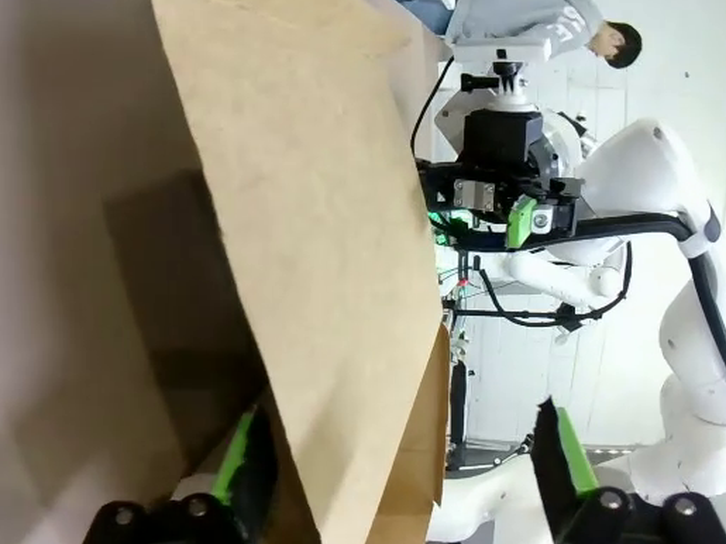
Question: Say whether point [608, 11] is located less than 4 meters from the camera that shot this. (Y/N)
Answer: Y.

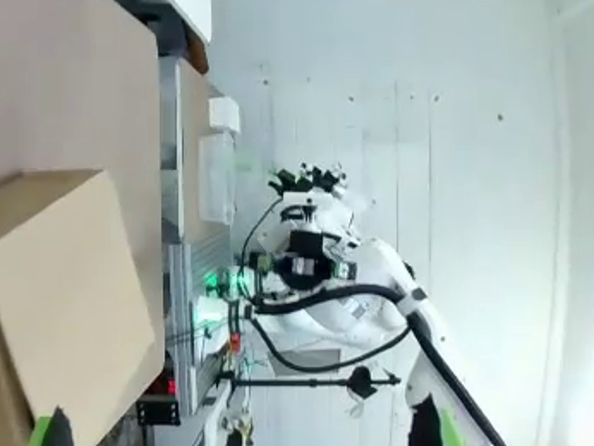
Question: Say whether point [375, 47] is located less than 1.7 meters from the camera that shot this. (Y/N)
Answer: N.

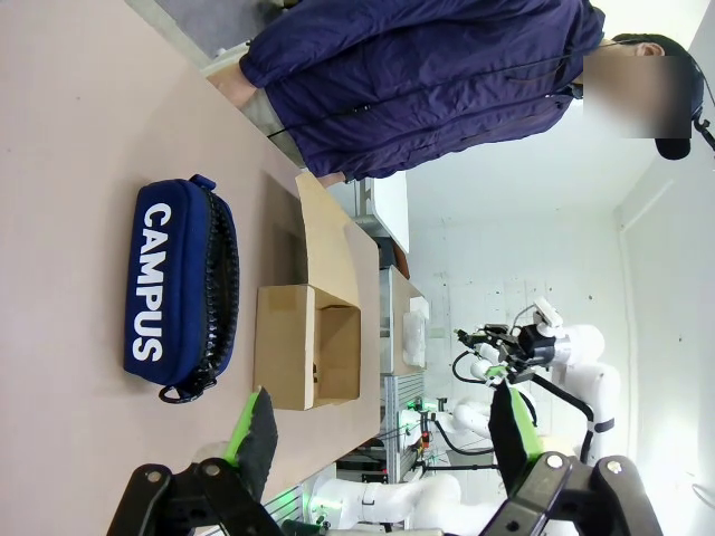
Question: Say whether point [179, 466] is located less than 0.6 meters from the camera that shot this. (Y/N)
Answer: Y.

